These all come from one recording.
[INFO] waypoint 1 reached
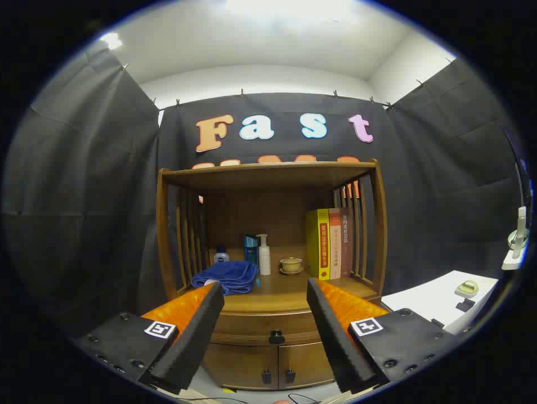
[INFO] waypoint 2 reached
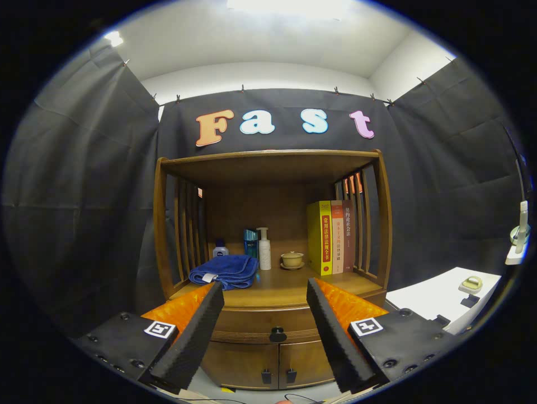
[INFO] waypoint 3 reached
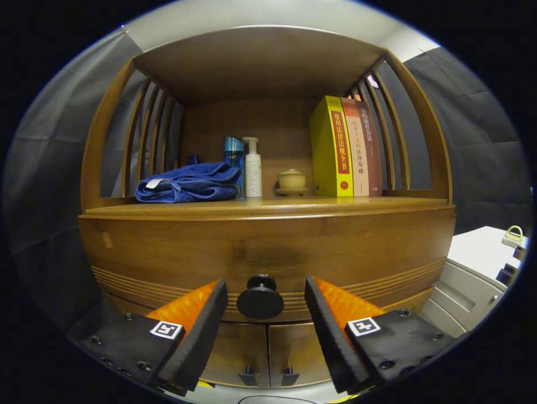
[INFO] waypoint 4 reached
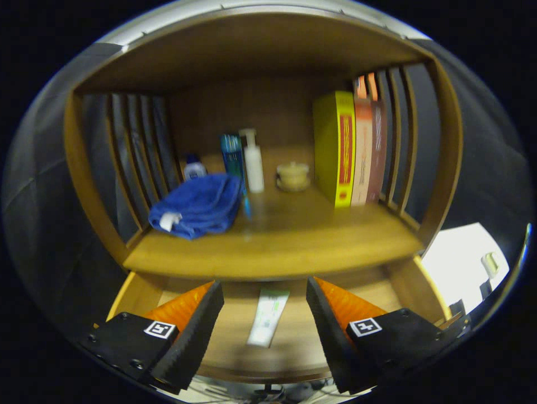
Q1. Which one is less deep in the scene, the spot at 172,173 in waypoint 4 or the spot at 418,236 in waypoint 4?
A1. Looks like the spot at 418,236 in waypoint 4.

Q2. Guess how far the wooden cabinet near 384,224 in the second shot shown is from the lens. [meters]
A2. I'd say 0.396 metres.

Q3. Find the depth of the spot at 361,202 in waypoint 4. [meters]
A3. 0.390 metres or so.

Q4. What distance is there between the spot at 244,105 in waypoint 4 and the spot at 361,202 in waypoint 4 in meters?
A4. Best guess: 0.412 metres.

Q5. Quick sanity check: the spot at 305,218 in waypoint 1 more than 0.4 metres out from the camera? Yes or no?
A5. Yes

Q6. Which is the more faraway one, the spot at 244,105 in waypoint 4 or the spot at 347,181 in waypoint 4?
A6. The spot at 244,105 in waypoint 4 is more distant.

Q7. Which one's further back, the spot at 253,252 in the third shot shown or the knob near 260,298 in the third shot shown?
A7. The farther one is the spot at 253,252 in the third shot shown.

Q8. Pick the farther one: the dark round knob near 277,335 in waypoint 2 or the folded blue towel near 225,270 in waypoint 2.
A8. The folded blue towel is more distant.

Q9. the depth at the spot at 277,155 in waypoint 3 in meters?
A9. It's about 0.521 metres away.

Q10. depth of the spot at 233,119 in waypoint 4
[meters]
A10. The depth is 0.442 metres.

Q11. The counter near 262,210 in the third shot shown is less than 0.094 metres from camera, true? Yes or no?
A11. No

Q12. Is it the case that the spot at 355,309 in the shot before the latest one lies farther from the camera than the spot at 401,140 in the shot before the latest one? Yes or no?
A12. No

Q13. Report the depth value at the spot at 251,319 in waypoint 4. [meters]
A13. The spot at 251,319 in waypoint 4 sits about 0.253 metres away.

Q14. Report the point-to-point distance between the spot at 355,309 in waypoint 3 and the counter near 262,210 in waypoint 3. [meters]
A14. About 0.125 metres, straight-line.

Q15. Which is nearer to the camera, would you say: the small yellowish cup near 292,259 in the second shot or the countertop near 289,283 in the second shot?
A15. Should be the countertop.

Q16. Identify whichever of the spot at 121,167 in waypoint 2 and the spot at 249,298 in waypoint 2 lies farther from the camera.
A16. The more distant is the spot at 121,167 in waypoint 2.

